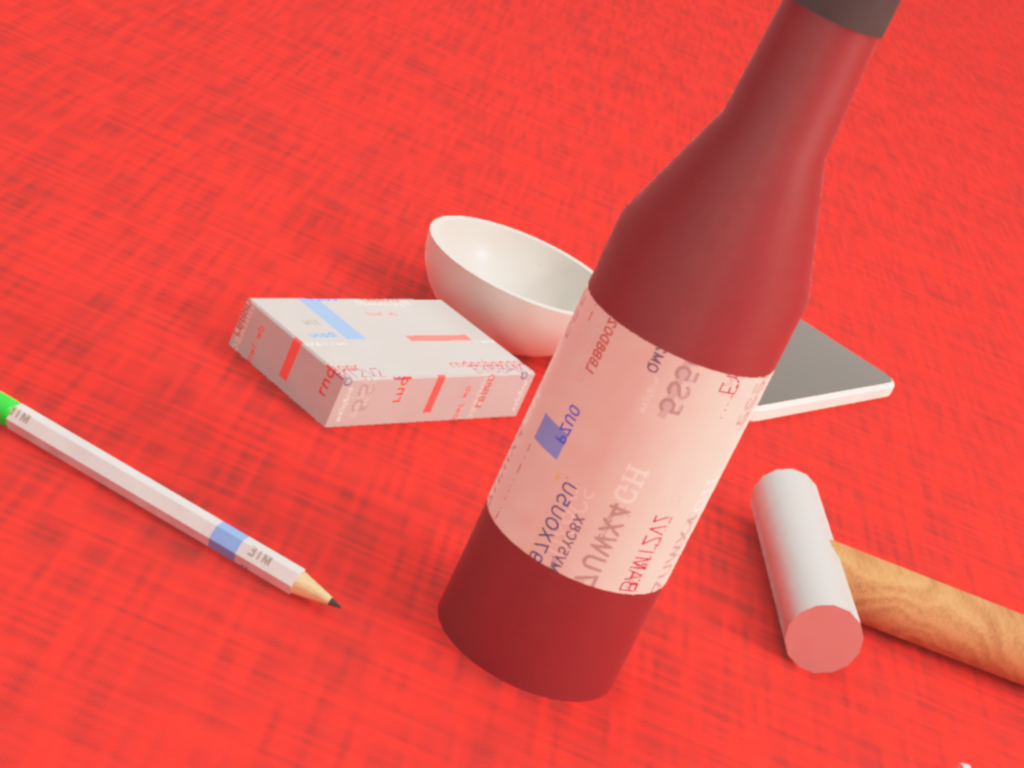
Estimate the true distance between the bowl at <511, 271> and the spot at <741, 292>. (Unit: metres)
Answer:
Roughly 0.345 m
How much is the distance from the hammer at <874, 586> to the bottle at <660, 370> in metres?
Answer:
Roughly 0.206 m
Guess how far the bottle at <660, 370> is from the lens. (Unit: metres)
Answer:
Roughly 0.566 m
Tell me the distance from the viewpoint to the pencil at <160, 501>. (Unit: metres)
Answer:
Roughly 0.603 m
